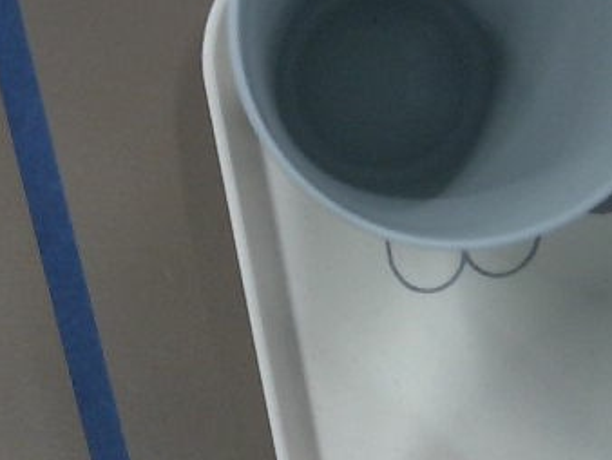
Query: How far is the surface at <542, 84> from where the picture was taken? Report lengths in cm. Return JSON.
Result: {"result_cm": 18.8}
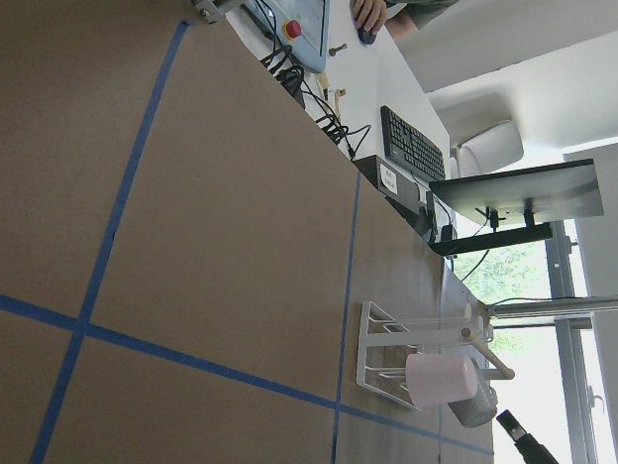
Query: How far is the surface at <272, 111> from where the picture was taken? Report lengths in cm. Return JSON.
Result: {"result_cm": 62.8}
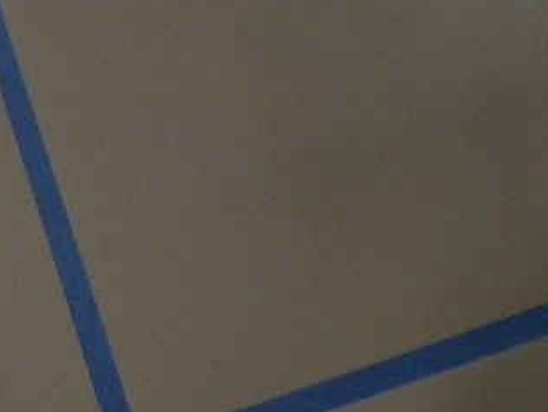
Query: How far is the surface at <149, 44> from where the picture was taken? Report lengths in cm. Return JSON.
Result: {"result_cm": 31.2}
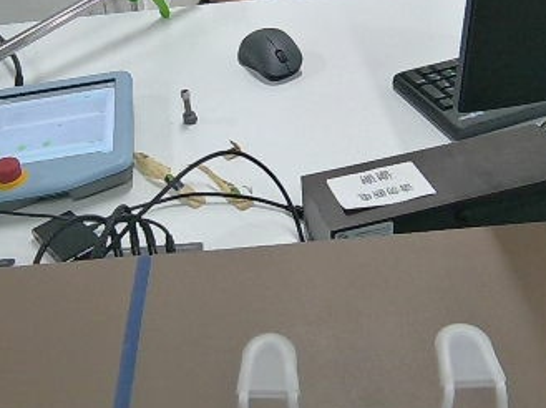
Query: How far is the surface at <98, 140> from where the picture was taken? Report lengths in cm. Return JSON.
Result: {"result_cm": 82.2}
